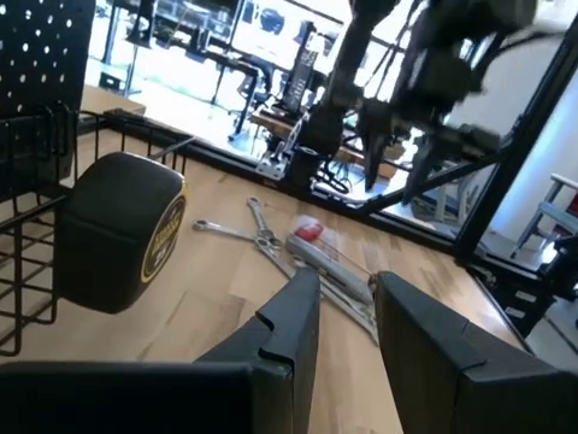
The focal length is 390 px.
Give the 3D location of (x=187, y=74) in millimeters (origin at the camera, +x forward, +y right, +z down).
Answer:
(3337, -850, -1201)

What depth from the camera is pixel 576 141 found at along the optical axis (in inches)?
128.41

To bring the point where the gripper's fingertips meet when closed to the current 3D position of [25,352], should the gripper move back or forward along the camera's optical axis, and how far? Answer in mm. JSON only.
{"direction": "forward", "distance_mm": 129}

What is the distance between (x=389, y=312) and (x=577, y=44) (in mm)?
675

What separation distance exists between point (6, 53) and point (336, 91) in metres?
0.45

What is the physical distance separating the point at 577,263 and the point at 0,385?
0.84 m

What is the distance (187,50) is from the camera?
3313mm

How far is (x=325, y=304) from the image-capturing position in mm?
393

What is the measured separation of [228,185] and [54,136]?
231 mm

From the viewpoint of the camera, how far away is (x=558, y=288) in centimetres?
69.2

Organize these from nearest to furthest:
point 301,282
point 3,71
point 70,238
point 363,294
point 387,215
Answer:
point 301,282 < point 70,238 < point 3,71 < point 363,294 < point 387,215

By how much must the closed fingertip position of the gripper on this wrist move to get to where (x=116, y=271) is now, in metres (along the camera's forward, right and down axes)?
(0.100, -0.106, 0.009)

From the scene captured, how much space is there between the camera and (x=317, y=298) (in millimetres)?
90

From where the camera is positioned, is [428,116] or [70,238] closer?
[70,238]

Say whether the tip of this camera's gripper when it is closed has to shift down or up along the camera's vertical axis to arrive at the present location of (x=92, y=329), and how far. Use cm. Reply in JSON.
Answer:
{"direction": "down", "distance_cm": 5.6}

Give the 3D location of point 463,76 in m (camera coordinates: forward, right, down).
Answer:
(0.359, 0.165, -0.133)

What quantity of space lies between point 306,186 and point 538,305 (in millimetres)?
494

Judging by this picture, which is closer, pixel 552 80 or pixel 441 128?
pixel 441 128

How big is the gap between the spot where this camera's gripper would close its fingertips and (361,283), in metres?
0.34

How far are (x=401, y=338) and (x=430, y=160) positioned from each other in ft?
1.19

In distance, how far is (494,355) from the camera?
0.194 feet

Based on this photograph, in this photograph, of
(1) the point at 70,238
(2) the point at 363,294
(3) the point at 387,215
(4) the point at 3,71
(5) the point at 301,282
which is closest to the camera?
(5) the point at 301,282

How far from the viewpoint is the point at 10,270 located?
290 millimetres

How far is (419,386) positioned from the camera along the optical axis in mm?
69

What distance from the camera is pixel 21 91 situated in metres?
0.36

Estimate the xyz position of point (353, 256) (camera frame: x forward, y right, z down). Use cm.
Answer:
(52.8, 8.9, 5.3)

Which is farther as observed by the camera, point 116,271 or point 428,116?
point 428,116
